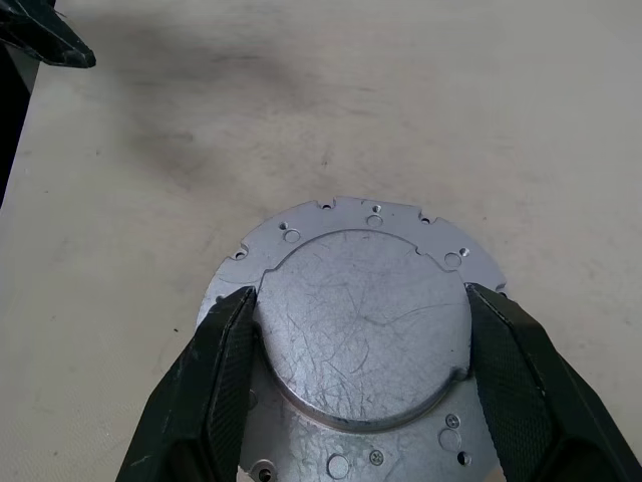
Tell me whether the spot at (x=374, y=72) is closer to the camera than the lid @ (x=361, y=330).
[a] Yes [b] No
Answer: [b]
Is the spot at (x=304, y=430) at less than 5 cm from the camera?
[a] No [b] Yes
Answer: [a]
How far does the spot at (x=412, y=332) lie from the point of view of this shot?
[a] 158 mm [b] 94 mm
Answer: [b]
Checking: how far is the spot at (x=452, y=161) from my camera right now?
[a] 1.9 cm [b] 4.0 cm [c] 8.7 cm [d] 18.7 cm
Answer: [d]
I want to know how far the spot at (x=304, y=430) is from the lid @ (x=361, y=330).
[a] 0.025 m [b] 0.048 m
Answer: [a]
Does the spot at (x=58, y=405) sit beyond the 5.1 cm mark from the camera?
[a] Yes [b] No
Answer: [a]
